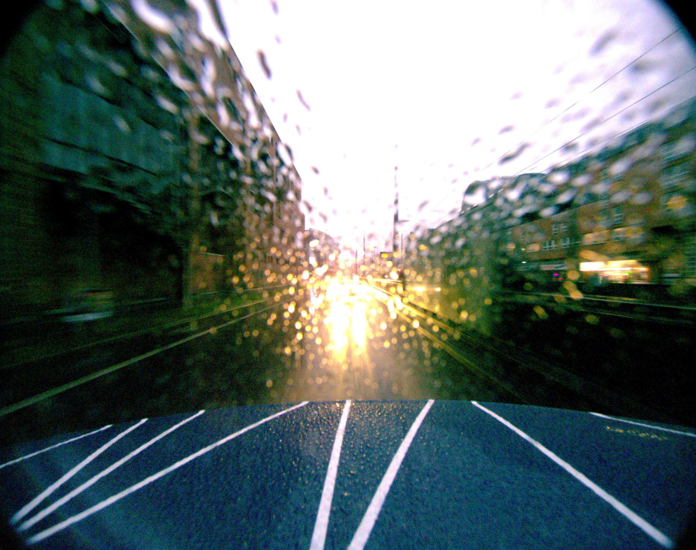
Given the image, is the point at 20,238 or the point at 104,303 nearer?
the point at 104,303

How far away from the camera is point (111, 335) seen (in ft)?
23.4

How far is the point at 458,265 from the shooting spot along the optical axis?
605 cm

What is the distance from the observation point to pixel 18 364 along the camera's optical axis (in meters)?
4.92

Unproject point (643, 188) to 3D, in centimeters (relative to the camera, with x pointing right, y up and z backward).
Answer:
(3449, 1042, -2865)

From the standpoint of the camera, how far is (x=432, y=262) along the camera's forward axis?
306 inches

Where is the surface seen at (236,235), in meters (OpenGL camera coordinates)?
(-11.03, 4.15, -24.00)

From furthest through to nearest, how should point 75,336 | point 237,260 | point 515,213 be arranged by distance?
point 237,260
point 75,336
point 515,213

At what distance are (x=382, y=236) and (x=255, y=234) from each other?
47.9 feet

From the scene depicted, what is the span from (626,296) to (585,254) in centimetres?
3088

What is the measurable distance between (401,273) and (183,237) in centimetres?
1084

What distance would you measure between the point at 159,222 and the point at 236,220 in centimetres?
1448

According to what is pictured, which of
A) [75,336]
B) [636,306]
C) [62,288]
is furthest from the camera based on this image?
[636,306]

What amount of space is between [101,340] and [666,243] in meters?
47.6

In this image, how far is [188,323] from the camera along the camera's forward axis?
930 cm

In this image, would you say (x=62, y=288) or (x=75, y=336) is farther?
(x=62, y=288)

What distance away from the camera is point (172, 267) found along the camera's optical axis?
50.7 ft

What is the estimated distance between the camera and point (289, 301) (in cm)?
1712

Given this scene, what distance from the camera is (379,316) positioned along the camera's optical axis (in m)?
9.88

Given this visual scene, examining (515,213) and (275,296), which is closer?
(515,213)

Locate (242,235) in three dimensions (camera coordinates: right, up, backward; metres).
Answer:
(-10.46, 4.12, -23.94)

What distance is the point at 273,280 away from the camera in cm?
3187

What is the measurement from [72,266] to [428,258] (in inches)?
555
